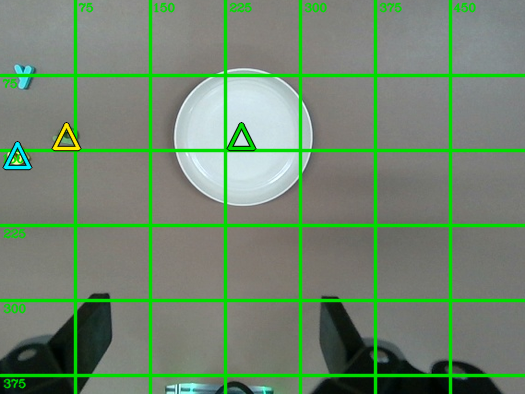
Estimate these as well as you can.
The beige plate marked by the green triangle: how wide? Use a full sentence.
To fit around the beige plate marked by the green triangle, the fingers should spread 20.0 centimetres.

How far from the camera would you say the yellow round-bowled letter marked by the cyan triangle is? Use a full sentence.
From where the picture was taken, the yellow round-bowled letter marked by the cyan triangle is about 53.2 centimetres away.

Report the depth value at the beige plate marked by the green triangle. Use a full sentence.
Measured from the camera, the beige plate marked by the green triangle is 52.9 centimetres away.

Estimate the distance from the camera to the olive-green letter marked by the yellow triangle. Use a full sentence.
The z-distance from the camera to the olive-green letter marked by the yellow triangle is 52.9 centimetres.

